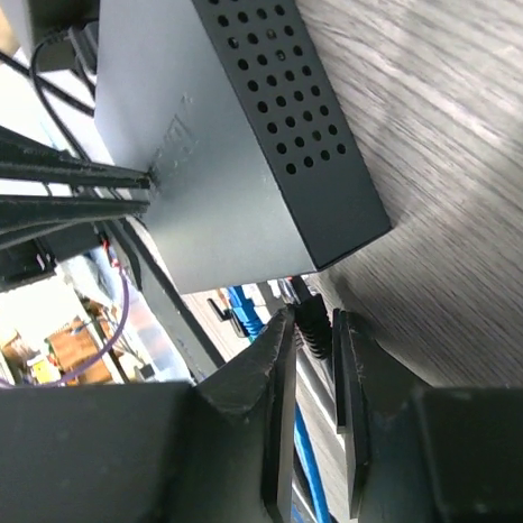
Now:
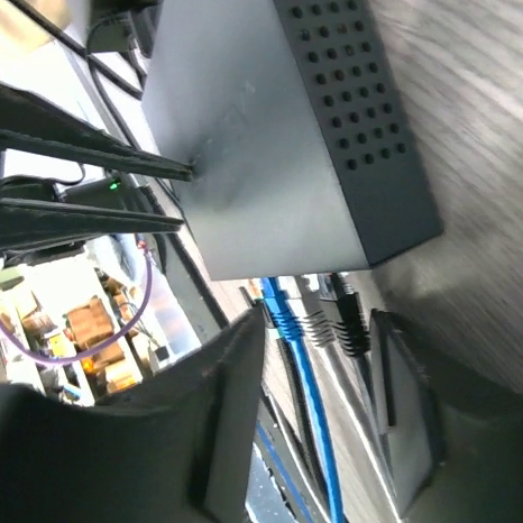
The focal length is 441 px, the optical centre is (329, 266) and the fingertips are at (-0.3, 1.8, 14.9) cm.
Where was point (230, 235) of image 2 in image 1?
[190, 246]
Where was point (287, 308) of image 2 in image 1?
[256, 316]
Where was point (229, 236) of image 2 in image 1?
[189, 247]
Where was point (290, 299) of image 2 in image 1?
[255, 306]
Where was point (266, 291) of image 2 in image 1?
[233, 300]
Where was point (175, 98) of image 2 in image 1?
[124, 112]
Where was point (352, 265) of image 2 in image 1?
[301, 269]
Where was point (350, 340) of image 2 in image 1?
[316, 342]
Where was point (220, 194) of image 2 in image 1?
[177, 206]
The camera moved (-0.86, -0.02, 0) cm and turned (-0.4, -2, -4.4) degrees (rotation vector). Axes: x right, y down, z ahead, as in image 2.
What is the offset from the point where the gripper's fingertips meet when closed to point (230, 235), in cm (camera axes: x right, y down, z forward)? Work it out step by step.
Match in image 1: (190, 246)
Lens distortion: small
With the camera's turn undone = (190, 246) rotated by (0.4, 2, 4.4) degrees = (209, 233)
Disparity in x = 209 - 230 = -21 px
Pixels from centre = 209 - 329 = -120 px
Depth = (focal length · move right - pixels from centre · move ahead) / disparity = (441 · (-0.86) - (-120) · 0) / (-21) = (-379.26 - 0) / (-21) = -379.26 / (-21) = 18.1 cm
Right of the camera = (x - centre x) · depth / focal length = (230 - 329) · 18.1 / 441 = -4.1 cm
Down from the camera = (y - centre y) · depth / focal length = (235 - 266) · 18.1 / 441 = -1.3 cm
Offset = (right, down, depth) - fingertips = (-4.1, -1.3, 18.1) - (-0.3, 1.8, 14.9) = (-3.8, -3.1, 3.2) cm
Is that point where the fingertips would close? no
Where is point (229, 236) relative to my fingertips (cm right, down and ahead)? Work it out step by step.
Match in image 1: (189, 247)
Lens distortion: small
With the camera's turn undone = (189, 247) rotated by (0.4, 2, 4.4) degrees = (208, 234)
Disparity in x = 208 - 229 = -21 px
Pixels from centre = 208 - 329 = -121 px
Depth = (focal length · move right - pixels from centre · move ahead) / disparity = (441 · (-0.86) - (-121) · 0) / (-21) = (-379.26 - 0) / (-21) = -379.26 / (-21) = 18.1 cm
Right of the camera = (x - centre x) · depth / focal length = (229 - 329) · 18.1 / 441 = -4.1 cm
Down from the camera = (y - centre y) · depth / focal length = (236 - 266) · 18.1 / 441 = -1.2 cm
Offset = (right, down, depth) - fingertips = (-4.1, -1.2, 18.1) - (-0.3, 1.8, 14.9) = (-3.8, -3.0, 3.2) cm
Is that point where the fingertips would close? no
